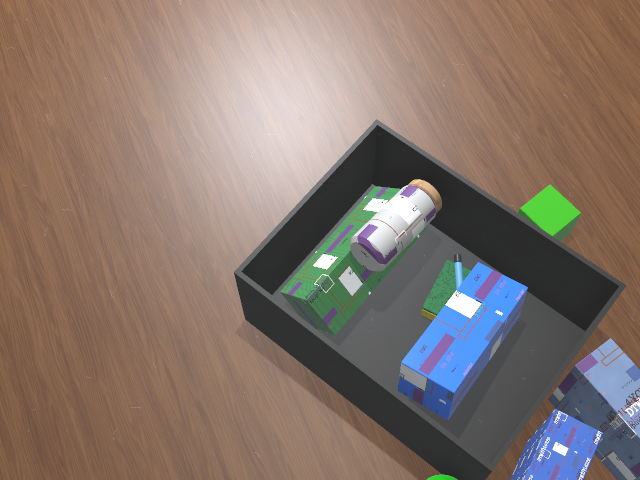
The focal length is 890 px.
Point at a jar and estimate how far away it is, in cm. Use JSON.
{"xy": [395, 225], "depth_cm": 118.7}
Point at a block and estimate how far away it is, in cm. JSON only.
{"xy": [551, 213], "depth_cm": 129.4}
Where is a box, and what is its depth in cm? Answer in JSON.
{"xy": [461, 340], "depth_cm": 113.7}
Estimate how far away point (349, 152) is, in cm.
121.8
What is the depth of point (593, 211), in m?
1.366
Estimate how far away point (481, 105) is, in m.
1.452
